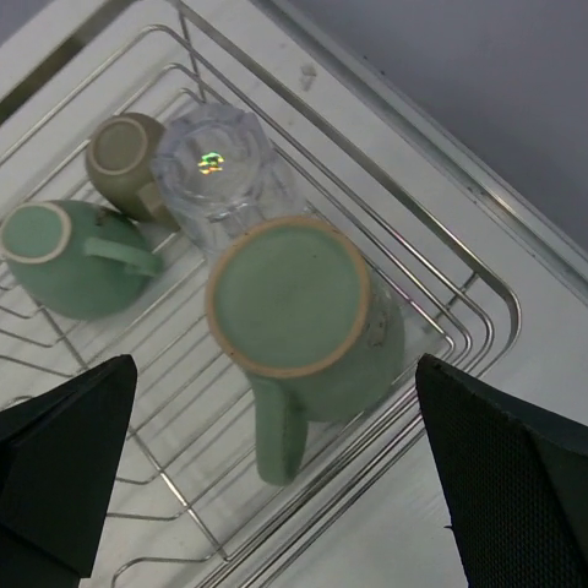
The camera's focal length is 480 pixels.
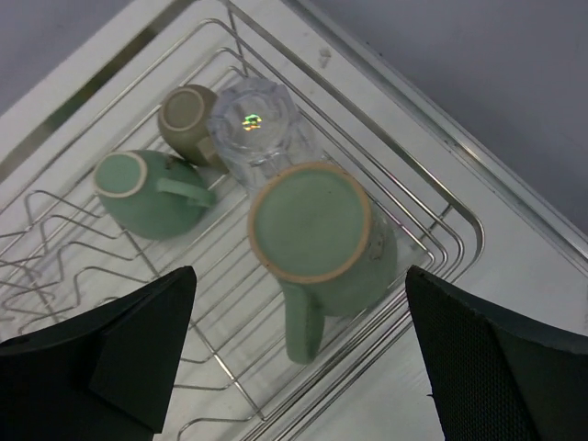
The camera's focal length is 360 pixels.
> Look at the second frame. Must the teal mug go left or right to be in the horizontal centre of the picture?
Right
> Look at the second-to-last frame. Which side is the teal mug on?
Left
